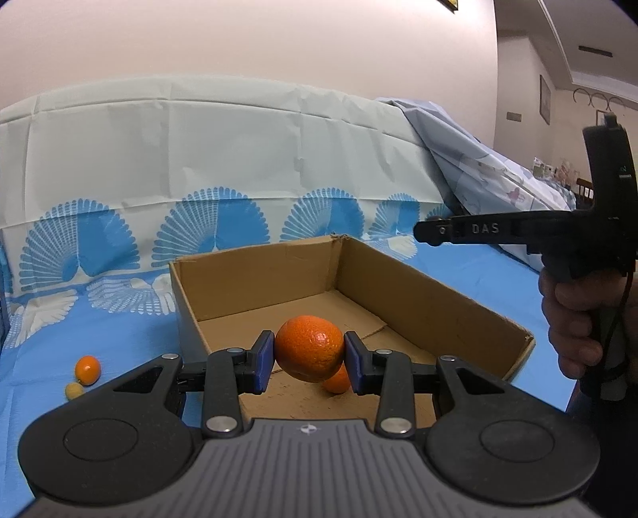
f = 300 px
Range to the surface at 167,82? 48.8 centimeters
How much distance separates the camera from the surface at 193,350? 26.2 centimeters
So how far away from us is the surface at 311,81 in this picture? 81.2 centimeters
please estimate depth for the surface at 108,327 39.2 centimeters
what is distance of the surface at 242,243 to the camera 66.5 centimeters
what is distance of the surface at 388,272 to the camera 42.9 centimeters
What's the camera depth reading for the surface at 71,285? 45.0 centimeters
In three-dimensional space, how far apart are the surface at 71,285 and the surface at 242,243? 39.7 centimeters
